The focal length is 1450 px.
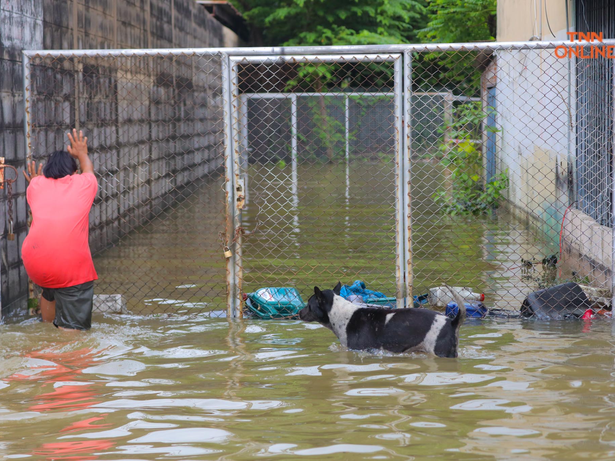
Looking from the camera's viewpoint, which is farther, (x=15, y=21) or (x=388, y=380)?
(x=15, y=21)

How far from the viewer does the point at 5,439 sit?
708 cm

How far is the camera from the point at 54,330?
37.3 feet

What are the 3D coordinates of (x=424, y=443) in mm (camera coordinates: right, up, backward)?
(544, -989, -6760)

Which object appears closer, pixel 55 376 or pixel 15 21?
pixel 55 376

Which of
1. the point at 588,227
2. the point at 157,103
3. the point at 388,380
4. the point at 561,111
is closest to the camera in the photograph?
the point at 388,380

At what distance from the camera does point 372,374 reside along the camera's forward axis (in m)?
9.00

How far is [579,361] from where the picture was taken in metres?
9.41

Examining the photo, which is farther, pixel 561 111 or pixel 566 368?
pixel 561 111

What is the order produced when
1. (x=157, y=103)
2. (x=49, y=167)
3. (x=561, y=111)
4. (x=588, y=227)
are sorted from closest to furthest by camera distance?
(x=49, y=167) < (x=588, y=227) < (x=561, y=111) < (x=157, y=103)

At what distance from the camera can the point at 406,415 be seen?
295 inches

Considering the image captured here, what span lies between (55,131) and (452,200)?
1040 centimetres

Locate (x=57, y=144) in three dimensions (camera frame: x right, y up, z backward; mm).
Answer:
(-2693, 927, -15645)

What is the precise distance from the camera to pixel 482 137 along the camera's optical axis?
28250 millimetres

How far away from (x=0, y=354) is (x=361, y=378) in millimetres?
2754

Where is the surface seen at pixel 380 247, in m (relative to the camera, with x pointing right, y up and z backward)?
(0.94, -0.22, -18.71)

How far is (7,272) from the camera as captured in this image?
1197cm

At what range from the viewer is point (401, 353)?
9.82m

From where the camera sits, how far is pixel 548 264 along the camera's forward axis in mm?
15386

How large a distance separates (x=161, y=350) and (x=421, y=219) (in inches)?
507

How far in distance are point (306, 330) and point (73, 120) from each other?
6.44 metres

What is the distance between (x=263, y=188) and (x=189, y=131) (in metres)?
3.17

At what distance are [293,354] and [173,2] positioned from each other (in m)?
21.1
